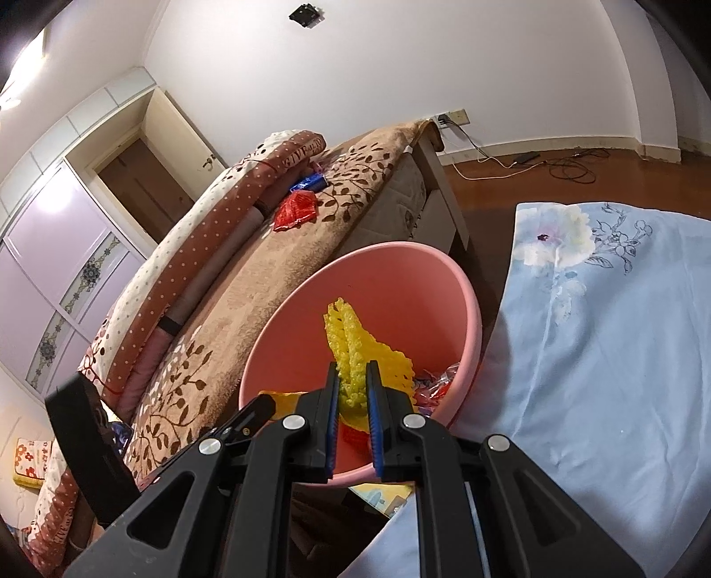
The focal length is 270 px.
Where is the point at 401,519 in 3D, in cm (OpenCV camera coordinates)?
(2.8, 12.9, 12.2)

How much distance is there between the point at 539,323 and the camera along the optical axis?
0.157m

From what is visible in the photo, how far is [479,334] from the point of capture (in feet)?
0.486

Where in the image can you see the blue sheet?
(600, 356)

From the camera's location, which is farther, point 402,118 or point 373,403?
point 402,118

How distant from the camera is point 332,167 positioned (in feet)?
2.144

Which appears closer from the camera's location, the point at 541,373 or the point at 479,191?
the point at 541,373

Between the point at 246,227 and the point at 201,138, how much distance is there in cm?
247.1

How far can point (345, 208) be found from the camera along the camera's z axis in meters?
0.483

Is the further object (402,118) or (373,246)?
(402,118)

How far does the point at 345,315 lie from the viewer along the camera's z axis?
0.497 ft

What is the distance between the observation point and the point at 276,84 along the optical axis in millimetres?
1411

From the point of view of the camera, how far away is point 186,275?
1.585ft

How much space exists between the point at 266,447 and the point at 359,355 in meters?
0.069

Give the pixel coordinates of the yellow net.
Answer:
[351,356]

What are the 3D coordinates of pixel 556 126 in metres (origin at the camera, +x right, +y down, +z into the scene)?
(1.063, -0.917, 0.910)

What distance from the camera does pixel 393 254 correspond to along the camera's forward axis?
0.258m

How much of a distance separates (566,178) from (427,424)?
1.358 meters

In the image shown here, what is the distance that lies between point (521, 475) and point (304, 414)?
0.230 ft
